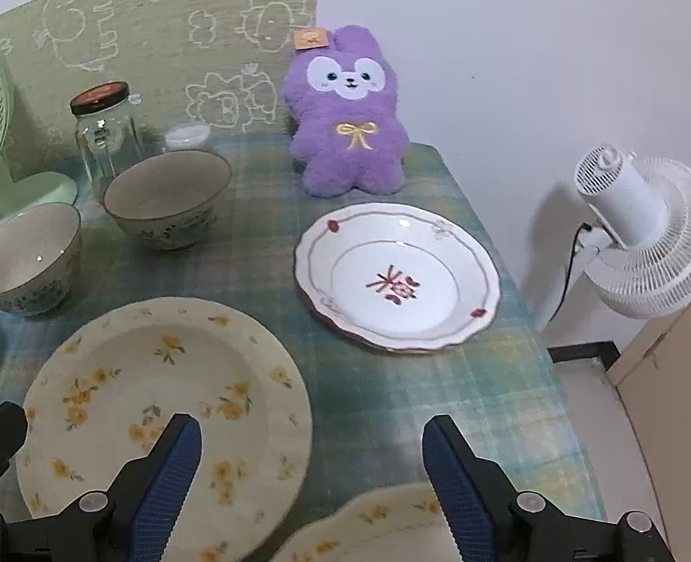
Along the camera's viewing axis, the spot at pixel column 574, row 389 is 1139 mm out.
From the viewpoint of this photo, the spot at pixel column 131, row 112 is 383 mm away.
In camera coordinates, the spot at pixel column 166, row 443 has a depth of 88 mm.
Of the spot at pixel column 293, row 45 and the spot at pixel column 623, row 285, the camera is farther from the spot at pixel column 623, row 285.
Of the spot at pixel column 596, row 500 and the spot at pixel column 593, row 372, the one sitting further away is the spot at pixel column 593, row 372.
